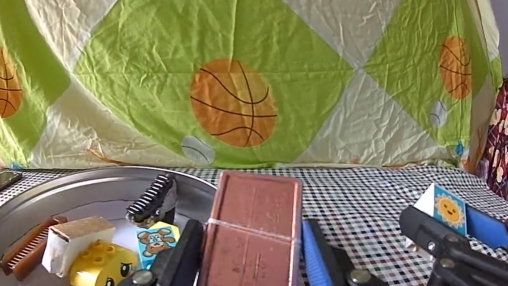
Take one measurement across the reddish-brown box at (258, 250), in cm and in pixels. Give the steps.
Actual size ≈ 4.2 cm
Edges: (204, 244), (299, 256)
Apparent size = √((299 − 204)² + (256 − 244)²) = 96 px
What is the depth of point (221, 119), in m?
0.469
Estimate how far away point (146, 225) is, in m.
0.276
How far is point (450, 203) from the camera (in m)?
0.139
